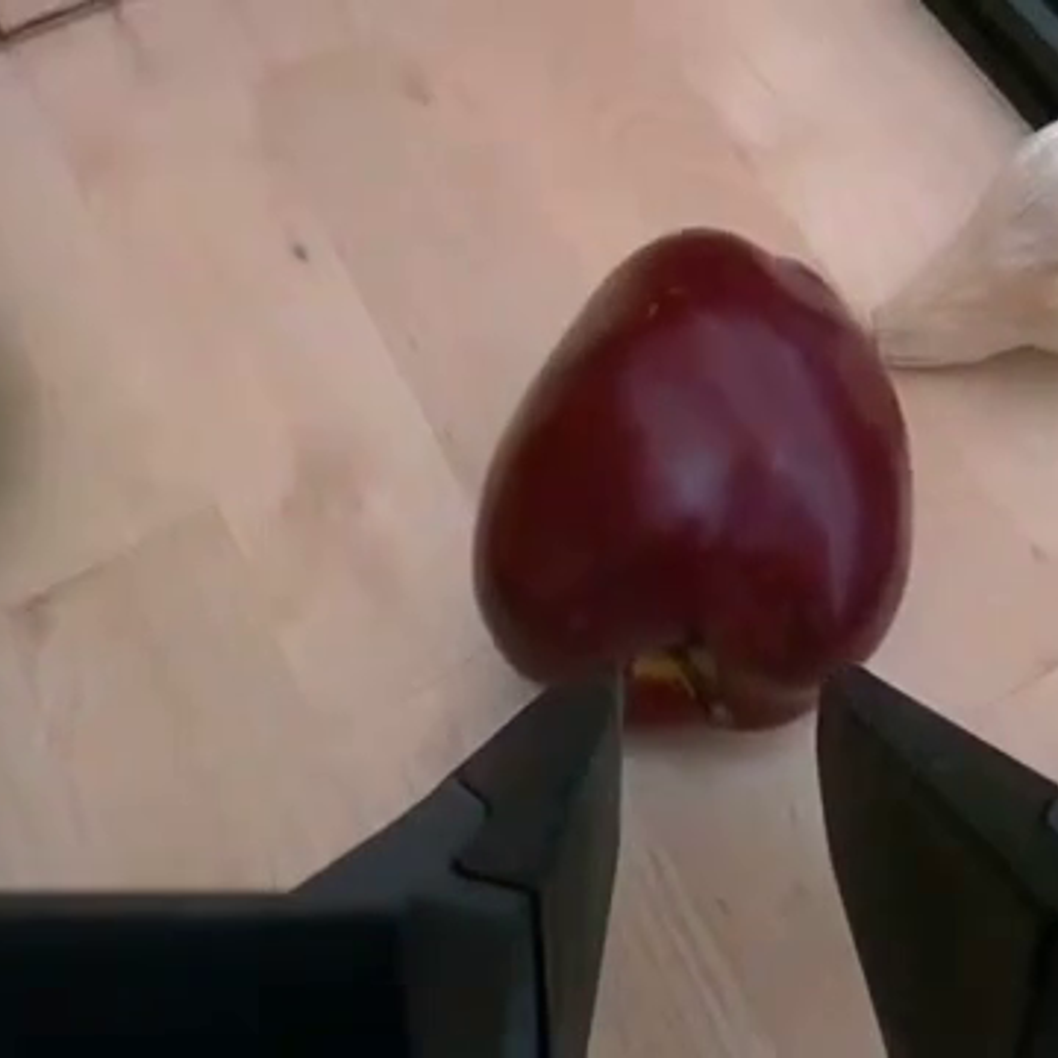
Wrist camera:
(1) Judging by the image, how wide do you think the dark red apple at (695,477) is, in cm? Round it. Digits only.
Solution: 6
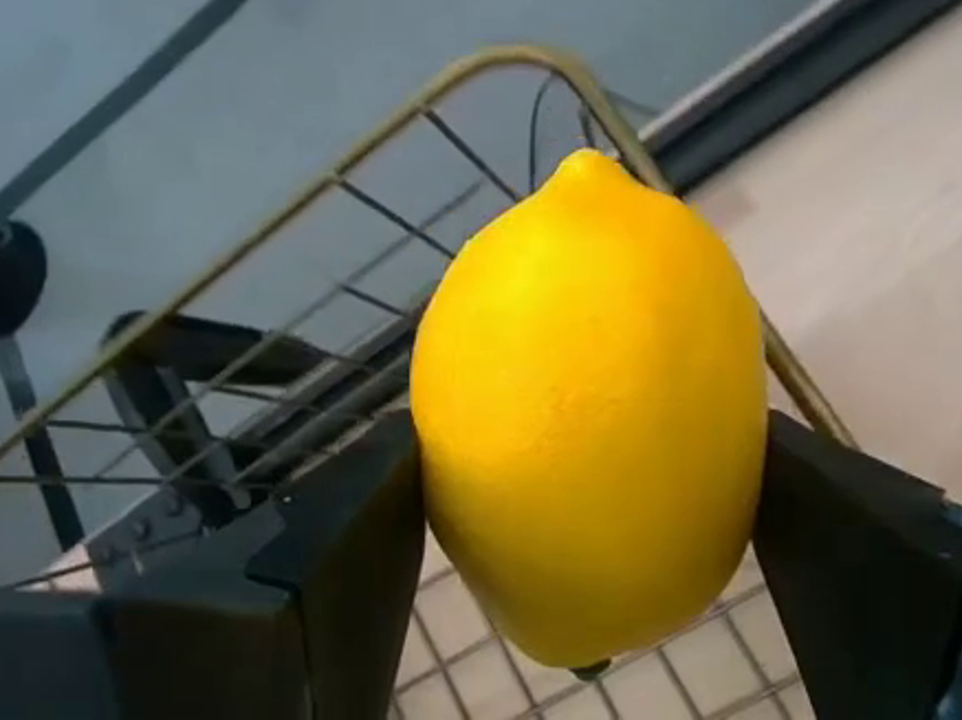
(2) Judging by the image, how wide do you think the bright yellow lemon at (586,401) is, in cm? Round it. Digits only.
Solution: 5
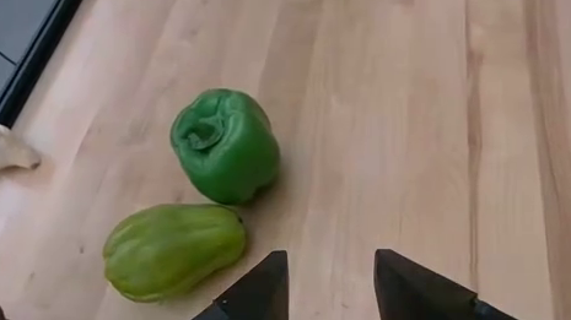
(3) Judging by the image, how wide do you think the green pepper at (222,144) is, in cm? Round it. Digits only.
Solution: 7
